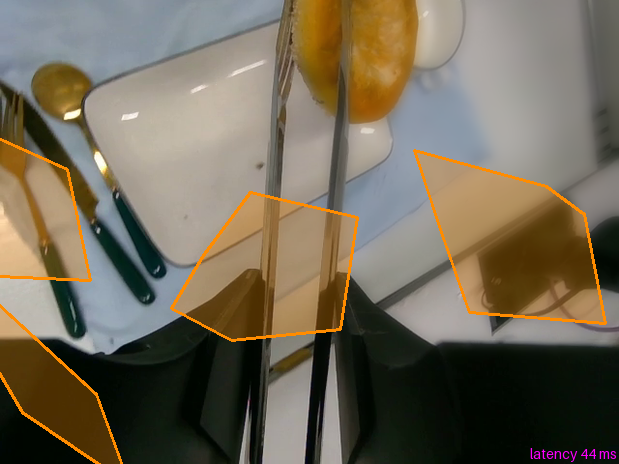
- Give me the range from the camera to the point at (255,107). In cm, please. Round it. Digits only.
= 34
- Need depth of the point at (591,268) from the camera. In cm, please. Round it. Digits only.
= 43
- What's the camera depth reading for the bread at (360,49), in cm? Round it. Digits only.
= 20
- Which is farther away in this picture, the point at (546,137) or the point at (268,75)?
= point at (546,137)
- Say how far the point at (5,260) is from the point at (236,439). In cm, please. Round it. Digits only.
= 28
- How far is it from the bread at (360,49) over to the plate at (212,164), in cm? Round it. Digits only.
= 18
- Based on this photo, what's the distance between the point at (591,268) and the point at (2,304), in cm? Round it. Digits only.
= 57
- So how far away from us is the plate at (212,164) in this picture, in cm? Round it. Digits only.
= 33
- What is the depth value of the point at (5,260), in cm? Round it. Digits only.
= 28
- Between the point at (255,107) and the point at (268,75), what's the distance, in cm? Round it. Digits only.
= 3
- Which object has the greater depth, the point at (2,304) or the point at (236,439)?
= point at (2,304)
